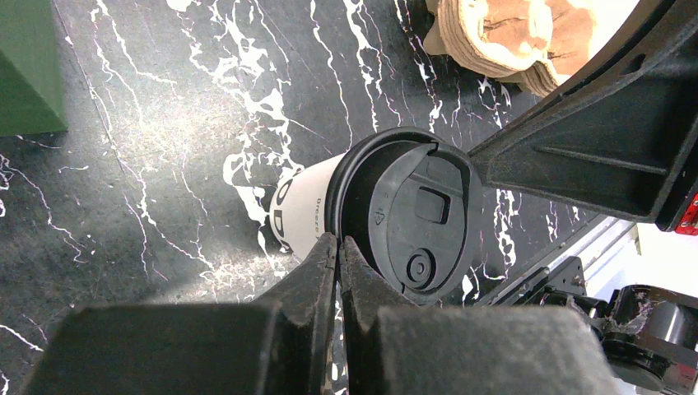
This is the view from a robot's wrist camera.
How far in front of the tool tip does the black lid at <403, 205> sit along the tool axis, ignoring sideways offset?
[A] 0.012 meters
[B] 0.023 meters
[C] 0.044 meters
[A]
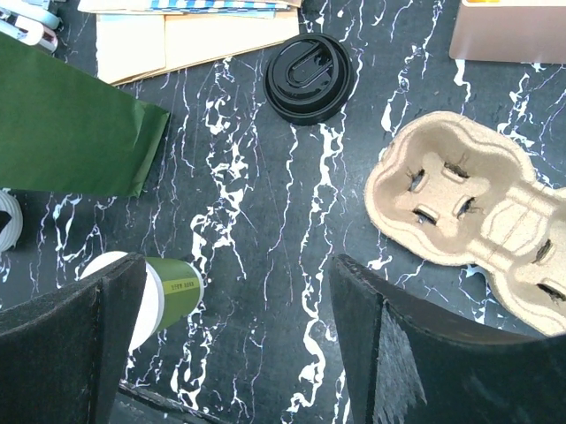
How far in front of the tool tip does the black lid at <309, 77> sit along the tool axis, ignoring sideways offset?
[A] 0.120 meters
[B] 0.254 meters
[B]
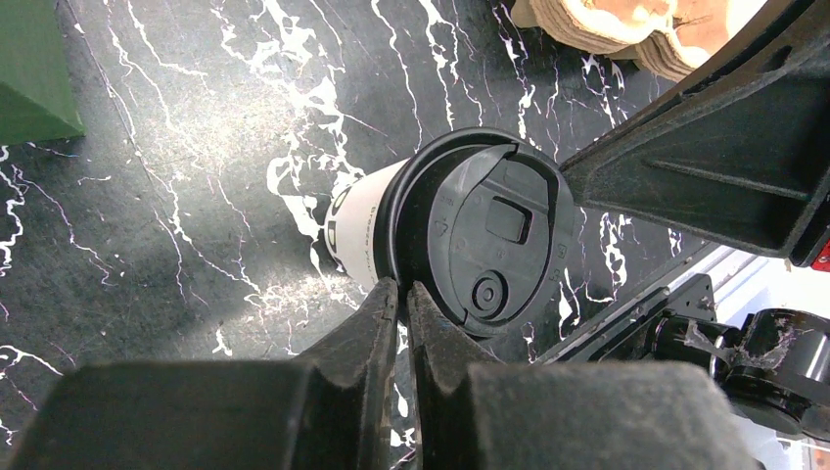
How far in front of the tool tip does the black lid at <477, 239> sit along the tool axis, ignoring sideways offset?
0.014 meters
